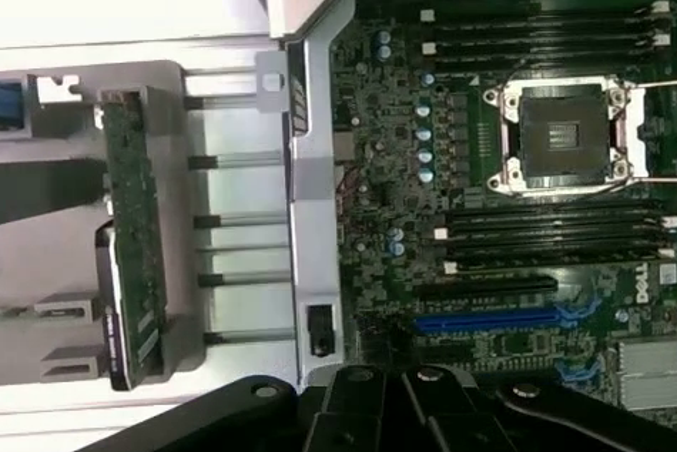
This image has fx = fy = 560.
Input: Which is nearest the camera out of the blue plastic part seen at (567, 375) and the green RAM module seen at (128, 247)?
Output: the green RAM module
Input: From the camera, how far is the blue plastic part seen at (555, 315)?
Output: around 14.2 in
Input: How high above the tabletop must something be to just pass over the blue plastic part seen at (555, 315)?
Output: around 1.1 in
